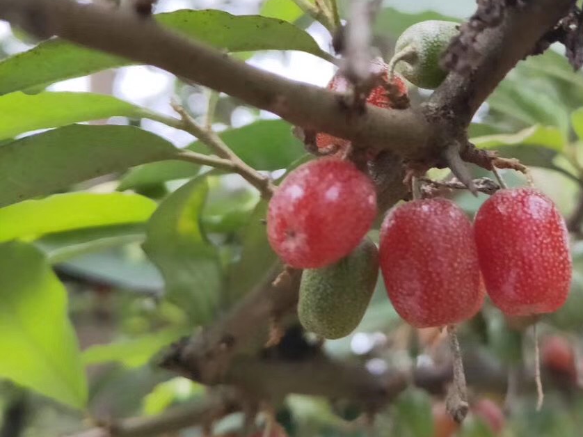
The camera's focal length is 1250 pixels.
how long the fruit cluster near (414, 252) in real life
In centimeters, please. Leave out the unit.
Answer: 3.9
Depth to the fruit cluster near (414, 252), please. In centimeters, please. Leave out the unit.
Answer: 16.0
